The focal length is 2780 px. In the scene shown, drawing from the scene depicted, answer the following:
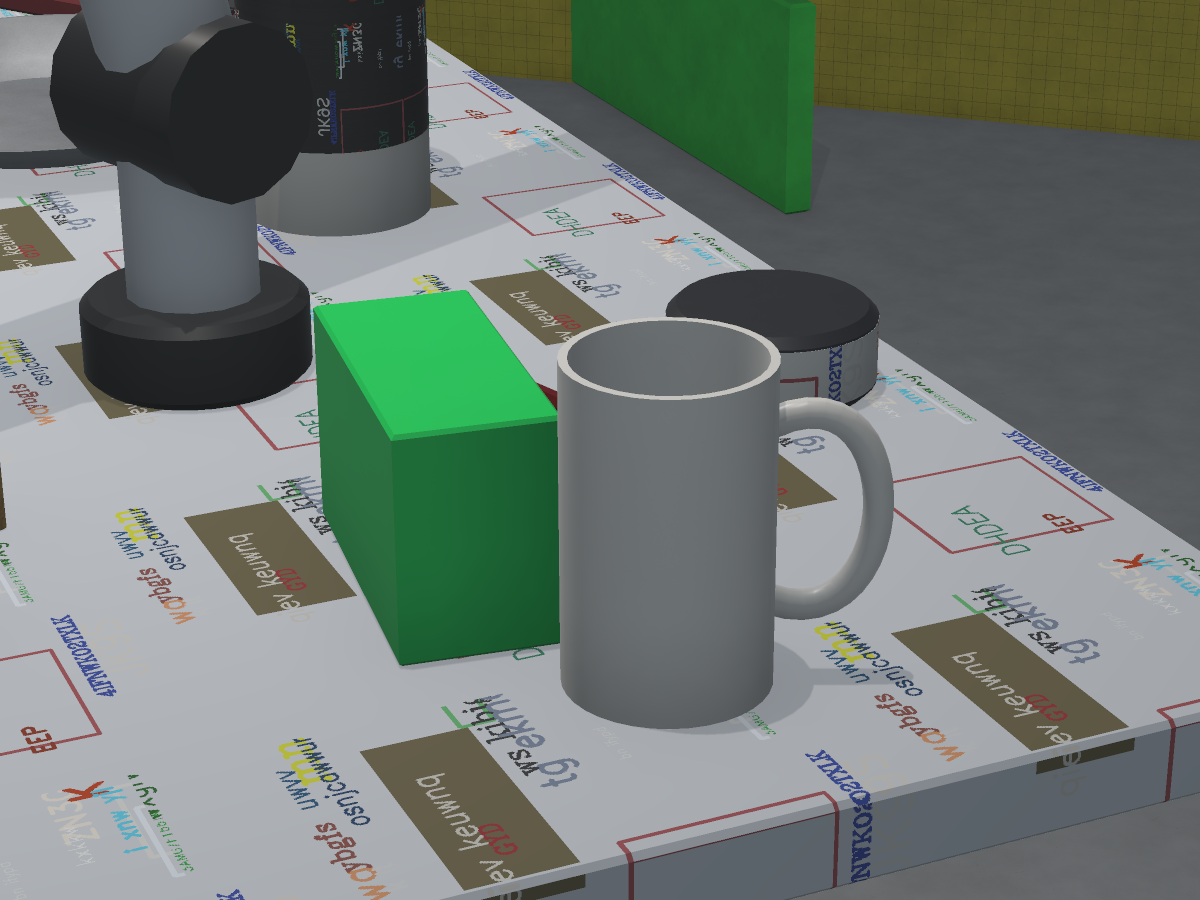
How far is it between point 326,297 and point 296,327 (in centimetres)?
10.6

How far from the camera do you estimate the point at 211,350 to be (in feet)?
3.560

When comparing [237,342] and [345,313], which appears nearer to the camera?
[345,313]

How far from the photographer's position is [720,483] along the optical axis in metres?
0.833

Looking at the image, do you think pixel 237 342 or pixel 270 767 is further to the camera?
pixel 237 342

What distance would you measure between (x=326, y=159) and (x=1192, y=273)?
2.140m

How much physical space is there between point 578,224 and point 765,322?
0.235 m

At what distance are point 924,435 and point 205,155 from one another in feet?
0.969

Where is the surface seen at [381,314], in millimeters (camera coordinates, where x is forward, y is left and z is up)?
(965, 76, 47)

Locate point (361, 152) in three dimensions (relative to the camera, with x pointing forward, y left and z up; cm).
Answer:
(127.5, 10.9, 13.6)

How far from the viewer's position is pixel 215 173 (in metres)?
1.064

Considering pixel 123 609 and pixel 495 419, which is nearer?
pixel 495 419

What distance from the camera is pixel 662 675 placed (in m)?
0.855

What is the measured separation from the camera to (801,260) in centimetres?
329.5

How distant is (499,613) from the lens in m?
0.903

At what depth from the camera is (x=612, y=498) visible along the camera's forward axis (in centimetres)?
83.6

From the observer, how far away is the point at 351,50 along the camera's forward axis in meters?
1.254
